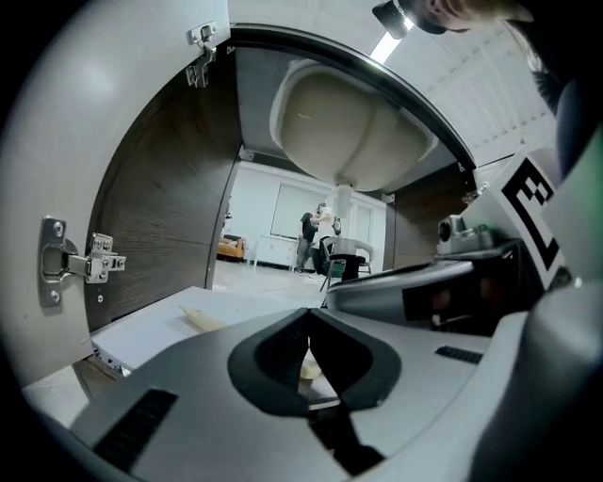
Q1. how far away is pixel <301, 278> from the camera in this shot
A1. 252.0 cm.

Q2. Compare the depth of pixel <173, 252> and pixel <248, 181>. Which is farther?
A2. Pixel <248, 181> is further away.

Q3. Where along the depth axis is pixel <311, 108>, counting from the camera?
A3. The camera is 25.1 cm from pixel <311, 108>.

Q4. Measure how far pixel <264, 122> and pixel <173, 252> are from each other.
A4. Around 45.5 cm.

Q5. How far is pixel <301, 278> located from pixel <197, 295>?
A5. roughly 233.7 cm

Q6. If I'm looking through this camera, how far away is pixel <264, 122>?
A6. Maybe 37.6 cm.

